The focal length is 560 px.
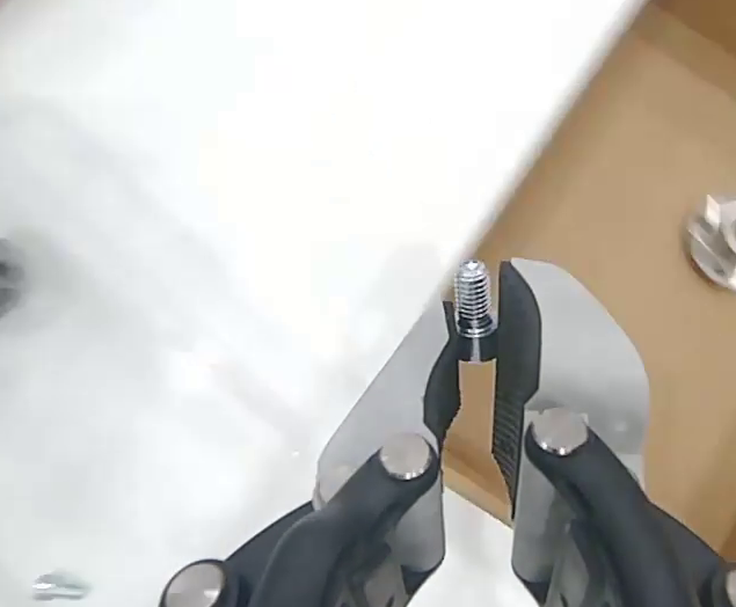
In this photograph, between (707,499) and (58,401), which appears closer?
(707,499)

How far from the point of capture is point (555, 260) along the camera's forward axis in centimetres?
29.6

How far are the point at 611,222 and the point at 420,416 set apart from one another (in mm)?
244

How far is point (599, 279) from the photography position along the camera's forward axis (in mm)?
292

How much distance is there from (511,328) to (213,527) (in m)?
0.25

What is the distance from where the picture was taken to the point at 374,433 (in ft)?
0.30

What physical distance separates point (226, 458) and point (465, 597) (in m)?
0.14

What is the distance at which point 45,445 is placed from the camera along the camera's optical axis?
32.5cm

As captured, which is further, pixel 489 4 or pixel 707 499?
pixel 489 4

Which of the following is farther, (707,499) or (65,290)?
(65,290)

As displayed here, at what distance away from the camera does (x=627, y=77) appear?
30.0 cm

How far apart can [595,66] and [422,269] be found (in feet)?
0.52

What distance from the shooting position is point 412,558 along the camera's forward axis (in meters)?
0.09

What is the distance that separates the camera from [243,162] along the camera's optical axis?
1.078ft

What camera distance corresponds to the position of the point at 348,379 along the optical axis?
1.011 ft

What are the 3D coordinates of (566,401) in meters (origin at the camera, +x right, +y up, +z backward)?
(0.032, -0.017, -0.088)

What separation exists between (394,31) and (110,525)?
30.2cm

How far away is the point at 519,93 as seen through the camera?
1.025 feet

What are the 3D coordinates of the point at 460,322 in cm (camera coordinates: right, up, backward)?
(1.9, -0.5, -11.7)

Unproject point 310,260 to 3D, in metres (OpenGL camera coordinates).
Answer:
(-0.030, 0.022, -0.318)

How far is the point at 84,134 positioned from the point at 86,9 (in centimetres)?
7.8

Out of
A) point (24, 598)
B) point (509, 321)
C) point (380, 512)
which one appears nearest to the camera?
point (380, 512)

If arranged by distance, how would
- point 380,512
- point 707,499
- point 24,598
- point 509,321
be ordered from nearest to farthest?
1. point 380,512
2. point 509,321
3. point 707,499
4. point 24,598
